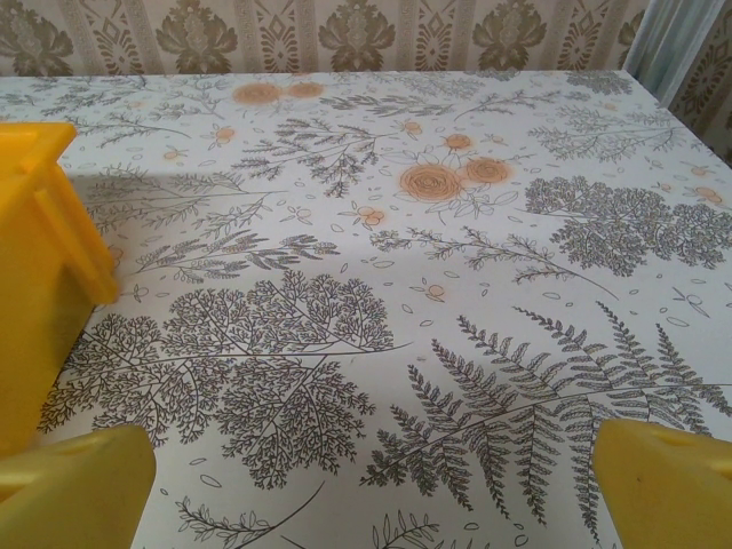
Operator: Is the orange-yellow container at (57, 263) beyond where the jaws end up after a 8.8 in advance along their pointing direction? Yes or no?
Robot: No
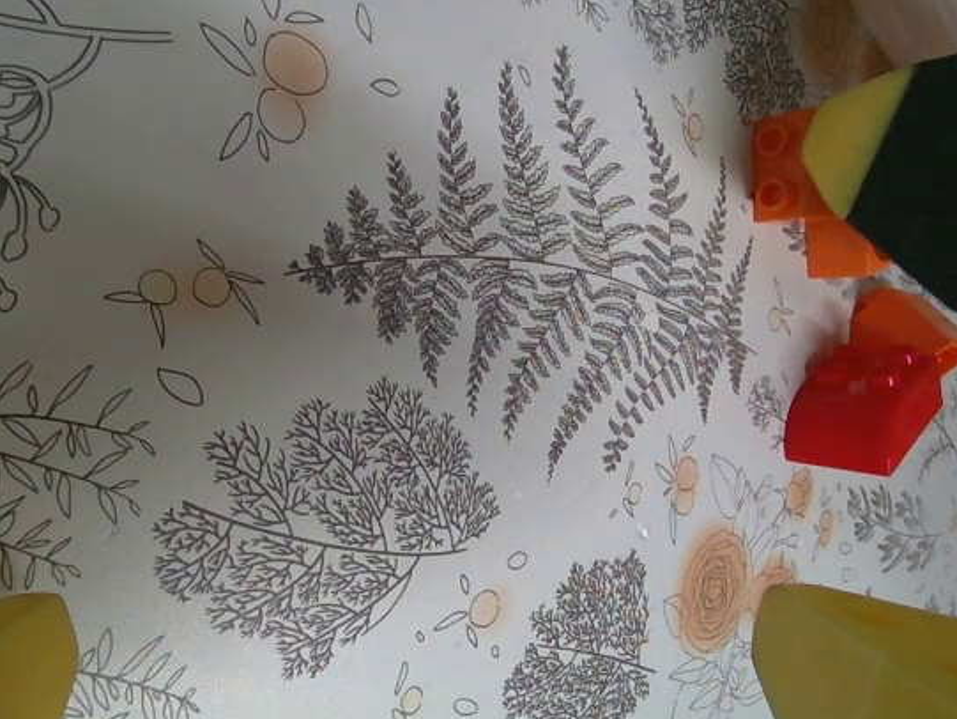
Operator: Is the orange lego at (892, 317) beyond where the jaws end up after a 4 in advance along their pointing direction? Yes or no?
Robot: Yes
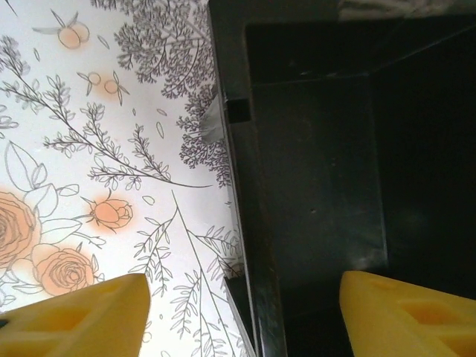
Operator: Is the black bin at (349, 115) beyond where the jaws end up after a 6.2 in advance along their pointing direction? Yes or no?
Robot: No
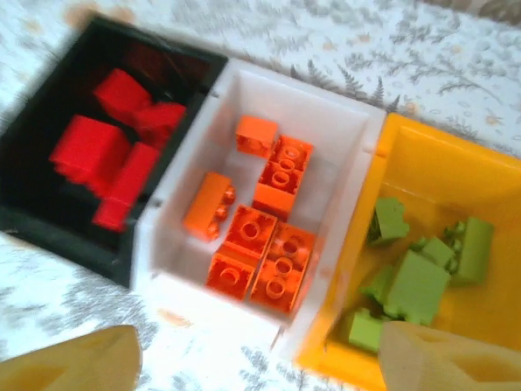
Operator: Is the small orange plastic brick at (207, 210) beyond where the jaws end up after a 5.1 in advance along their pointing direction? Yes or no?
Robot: Yes
